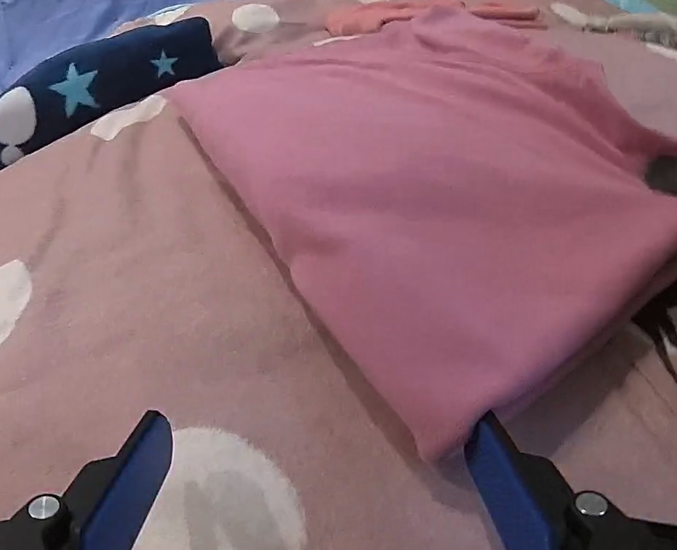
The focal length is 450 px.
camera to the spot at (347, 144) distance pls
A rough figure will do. The spot at (347, 144) sits about 18 centimetres away.
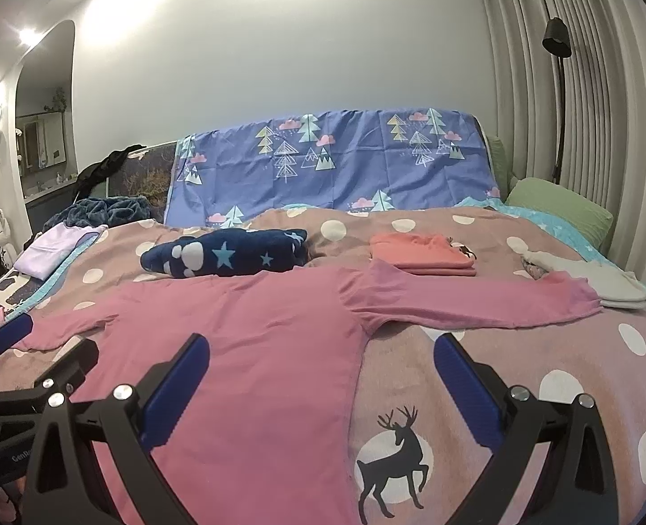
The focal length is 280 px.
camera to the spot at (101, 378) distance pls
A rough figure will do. The spot at (101, 378) sits about 25 centimetres away.
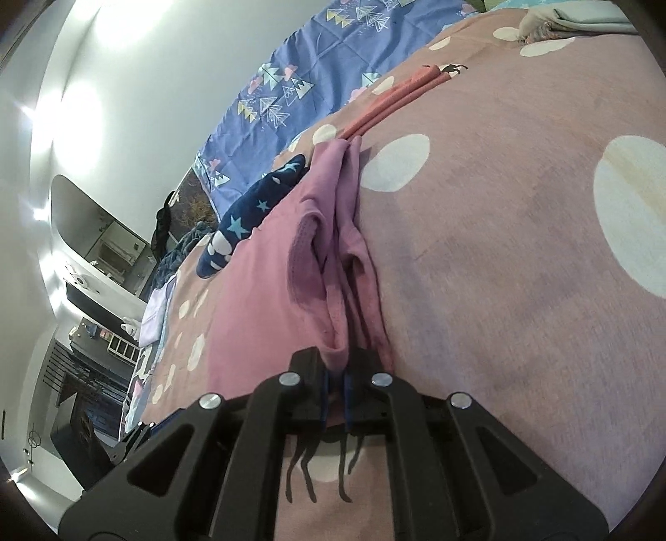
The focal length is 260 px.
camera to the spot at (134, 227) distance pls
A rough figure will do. The spot at (134, 227) sits about 165 centimetres away.
